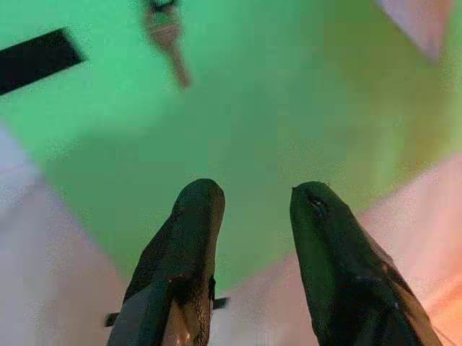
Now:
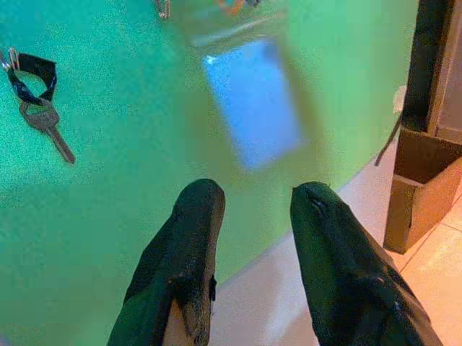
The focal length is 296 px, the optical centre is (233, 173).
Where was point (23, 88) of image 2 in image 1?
out of view
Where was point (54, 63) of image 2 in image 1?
out of view
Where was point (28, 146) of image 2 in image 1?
[147, 66]
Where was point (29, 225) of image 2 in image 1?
[138, 153]
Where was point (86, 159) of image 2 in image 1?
[199, 89]
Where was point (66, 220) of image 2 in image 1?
[171, 153]
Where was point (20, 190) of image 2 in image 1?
[135, 114]
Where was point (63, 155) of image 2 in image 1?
[178, 81]
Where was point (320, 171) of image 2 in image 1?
[425, 138]
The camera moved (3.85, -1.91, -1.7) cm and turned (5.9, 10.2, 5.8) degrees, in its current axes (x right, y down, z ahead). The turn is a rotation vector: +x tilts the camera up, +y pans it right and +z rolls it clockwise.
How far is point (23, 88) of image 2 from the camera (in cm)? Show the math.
Same point in image 1: out of view, so can't triangulate
Depth by eye ≈ 15.3 cm
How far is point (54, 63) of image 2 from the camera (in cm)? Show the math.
Same point in image 1: out of view, so can't triangulate
Depth by eye ≈ 15.8 cm
